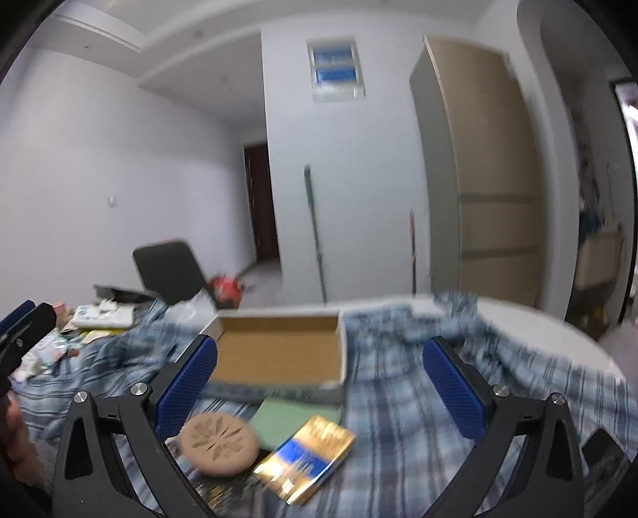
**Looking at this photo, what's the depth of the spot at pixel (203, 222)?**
About 2.757 m.

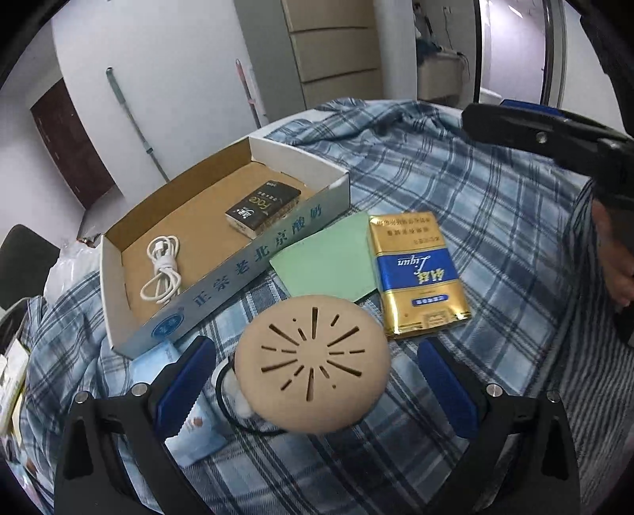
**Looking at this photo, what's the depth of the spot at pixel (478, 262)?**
About 0.170 m.

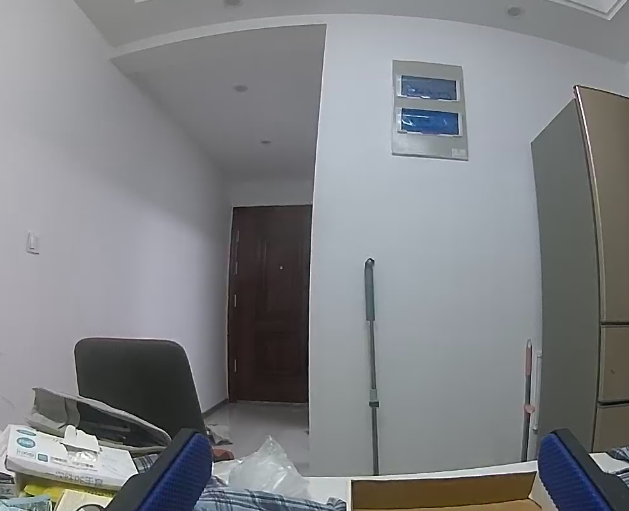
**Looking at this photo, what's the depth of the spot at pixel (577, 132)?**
About 1.085 m.

